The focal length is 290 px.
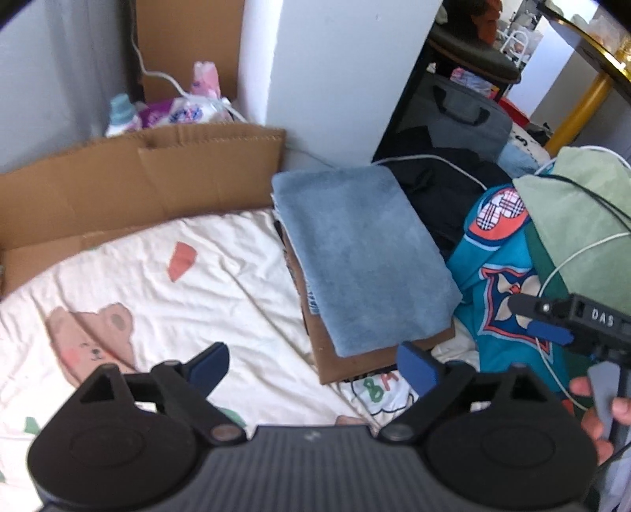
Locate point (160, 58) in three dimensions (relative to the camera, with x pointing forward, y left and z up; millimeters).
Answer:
(477, 366, 514)

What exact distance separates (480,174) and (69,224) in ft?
3.345

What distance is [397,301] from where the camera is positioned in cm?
40.3

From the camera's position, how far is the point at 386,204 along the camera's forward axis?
487 mm

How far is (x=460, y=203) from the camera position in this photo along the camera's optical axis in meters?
0.590

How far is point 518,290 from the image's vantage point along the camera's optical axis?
1.313ft

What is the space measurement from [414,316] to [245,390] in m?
0.274

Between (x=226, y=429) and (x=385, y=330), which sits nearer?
(x=226, y=429)

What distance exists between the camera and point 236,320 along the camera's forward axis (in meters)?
0.464

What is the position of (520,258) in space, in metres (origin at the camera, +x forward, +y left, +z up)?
(0.376, -0.317, 0.027)

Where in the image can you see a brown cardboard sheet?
(355, 360)

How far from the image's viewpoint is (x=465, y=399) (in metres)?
0.079

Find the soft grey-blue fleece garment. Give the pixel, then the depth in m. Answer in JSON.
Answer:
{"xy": [363, 252], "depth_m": 0.420}

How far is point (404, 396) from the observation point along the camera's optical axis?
18.29 inches

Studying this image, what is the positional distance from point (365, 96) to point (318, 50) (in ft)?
0.415

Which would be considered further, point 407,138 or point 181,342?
point 407,138

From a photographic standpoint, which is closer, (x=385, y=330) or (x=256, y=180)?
(x=385, y=330)

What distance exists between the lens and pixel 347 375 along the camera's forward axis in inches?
17.12

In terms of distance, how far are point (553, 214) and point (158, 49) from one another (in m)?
0.846
